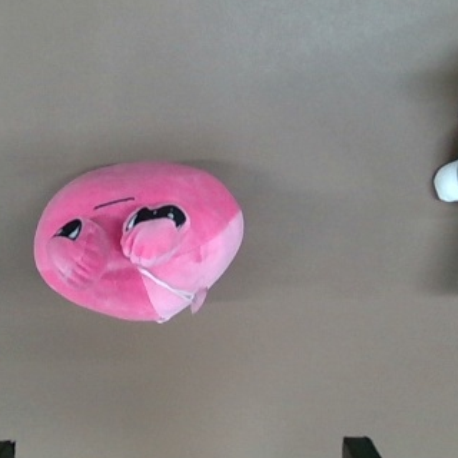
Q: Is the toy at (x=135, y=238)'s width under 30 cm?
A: yep
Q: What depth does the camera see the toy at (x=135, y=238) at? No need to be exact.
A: It's about 0.40 m away.
